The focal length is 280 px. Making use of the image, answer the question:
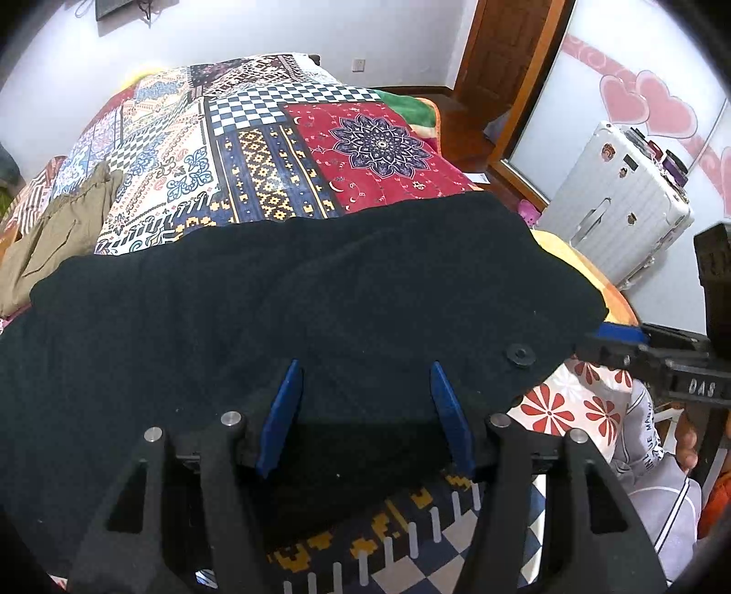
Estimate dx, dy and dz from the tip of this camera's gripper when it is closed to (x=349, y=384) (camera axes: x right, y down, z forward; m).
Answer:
(-0.007, 0.001, -0.020)

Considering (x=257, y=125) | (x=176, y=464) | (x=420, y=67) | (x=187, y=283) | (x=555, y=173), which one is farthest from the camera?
(x=420, y=67)

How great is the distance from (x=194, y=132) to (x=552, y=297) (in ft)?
1.197

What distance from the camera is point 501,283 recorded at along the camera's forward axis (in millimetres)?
164

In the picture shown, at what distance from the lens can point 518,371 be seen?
0.120m

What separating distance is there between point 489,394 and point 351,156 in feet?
0.824

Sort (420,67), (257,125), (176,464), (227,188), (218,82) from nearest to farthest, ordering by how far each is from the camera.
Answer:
(176,464)
(227,188)
(257,125)
(218,82)
(420,67)

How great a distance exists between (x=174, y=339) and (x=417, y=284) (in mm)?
130

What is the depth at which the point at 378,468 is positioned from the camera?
9.0 cm

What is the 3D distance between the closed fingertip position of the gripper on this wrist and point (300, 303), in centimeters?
4.4

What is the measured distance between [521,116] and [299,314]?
51.62 inches

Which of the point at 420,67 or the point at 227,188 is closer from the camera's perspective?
the point at 227,188

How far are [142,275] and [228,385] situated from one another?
0.091 metres

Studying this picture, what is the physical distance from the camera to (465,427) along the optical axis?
69 millimetres

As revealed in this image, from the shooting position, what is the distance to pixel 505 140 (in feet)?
3.443

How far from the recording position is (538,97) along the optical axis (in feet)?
2.628

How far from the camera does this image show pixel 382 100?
1.119ft

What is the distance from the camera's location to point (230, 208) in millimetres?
205

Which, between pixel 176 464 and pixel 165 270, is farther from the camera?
pixel 165 270

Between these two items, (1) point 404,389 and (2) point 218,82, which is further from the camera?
(2) point 218,82

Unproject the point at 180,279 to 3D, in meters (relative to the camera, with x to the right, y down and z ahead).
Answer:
(-0.101, -0.009, 0.129)

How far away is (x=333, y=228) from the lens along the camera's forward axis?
171mm

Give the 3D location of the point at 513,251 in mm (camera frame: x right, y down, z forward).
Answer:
(109, -32, 187)

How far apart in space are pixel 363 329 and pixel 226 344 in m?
0.064

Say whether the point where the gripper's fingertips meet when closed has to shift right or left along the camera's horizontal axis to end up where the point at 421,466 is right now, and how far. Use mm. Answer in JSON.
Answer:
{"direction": "right", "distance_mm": 21}

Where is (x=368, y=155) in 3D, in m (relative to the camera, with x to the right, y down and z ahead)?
(0.002, -0.149, 0.272)

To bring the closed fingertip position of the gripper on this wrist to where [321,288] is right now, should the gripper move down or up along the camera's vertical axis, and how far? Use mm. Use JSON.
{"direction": "up", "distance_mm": 38}
